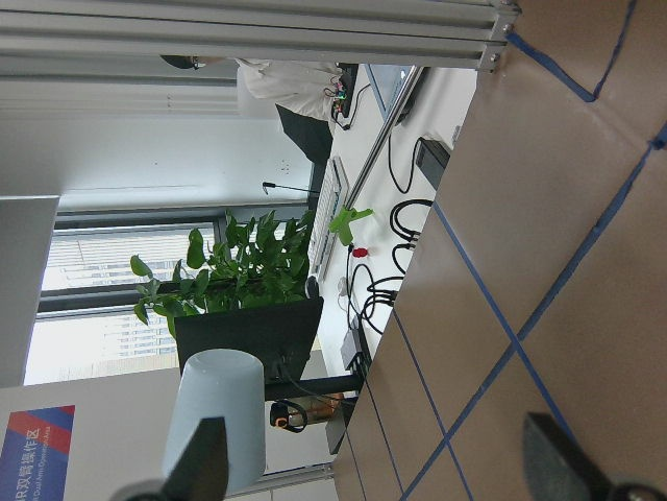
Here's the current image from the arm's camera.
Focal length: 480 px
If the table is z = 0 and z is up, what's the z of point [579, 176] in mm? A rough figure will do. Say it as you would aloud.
Zero millimetres.
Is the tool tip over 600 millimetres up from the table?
No.
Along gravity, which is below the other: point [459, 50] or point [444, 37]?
Point [459, 50].
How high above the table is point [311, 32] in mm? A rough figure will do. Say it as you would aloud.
Two hundred twelve millimetres.
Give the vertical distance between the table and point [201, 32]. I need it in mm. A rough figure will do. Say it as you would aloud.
Three hundred eight millimetres.
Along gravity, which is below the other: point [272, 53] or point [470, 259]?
Point [470, 259].
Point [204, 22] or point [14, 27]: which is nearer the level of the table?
Point [204, 22].
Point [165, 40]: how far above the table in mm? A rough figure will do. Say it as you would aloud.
Three hundred thirty-nine millimetres.
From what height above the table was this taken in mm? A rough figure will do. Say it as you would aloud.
Three hundred thirty-one millimetres.
